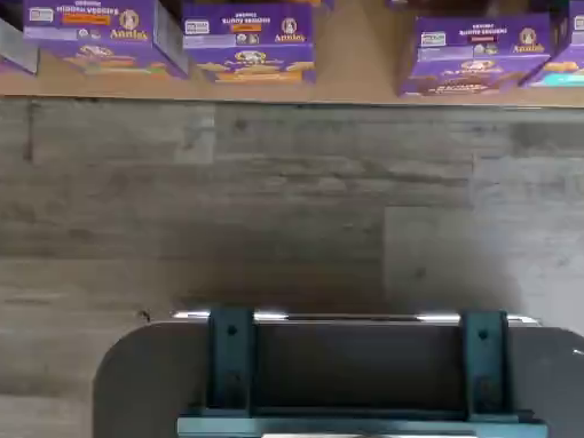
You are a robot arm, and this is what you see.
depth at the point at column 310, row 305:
99.0 centimetres.
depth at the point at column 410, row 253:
98.2 centimetres.
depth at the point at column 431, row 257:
98.1 centimetres.
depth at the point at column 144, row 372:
66.5 centimetres.
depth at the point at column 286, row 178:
99.4 centimetres.
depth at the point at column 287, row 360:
66.2 centimetres.
